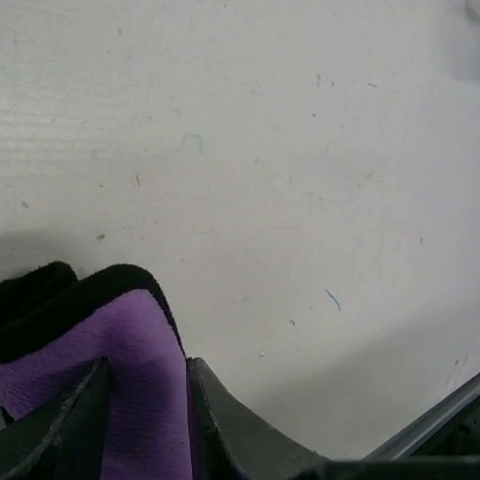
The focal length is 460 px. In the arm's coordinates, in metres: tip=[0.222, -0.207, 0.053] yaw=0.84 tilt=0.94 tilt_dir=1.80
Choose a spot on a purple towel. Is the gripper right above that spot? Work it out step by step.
Purple towel: at (45, 322)
Where the gripper would land: (148, 364)
Error right in the image ≈ -0.030 m
Error up in the image ≈ 0.016 m
Image right, in the arm's axes = (cos(yaw), sin(yaw)) = (cos(0.84), sin(0.84)) = (0.667, 0.745)
Image up, in the arm's axes = (-sin(yaw), cos(yaw)) = (-0.745, 0.667)
Move = error right * image right + error up * image up = -0.030 * (0.667, 0.745) + 0.016 * (-0.745, 0.667) = (-0.032, -0.012) m
New position = tip + move = (0.222, -0.207) + (-0.032, -0.012) = (0.190, -0.219) m
Length of the move = sqrt((-0.032)^2 + (-0.012)^2) = 0.034 m
Lined up (within 0.02 m)? 0.034 >= 0.02, so no
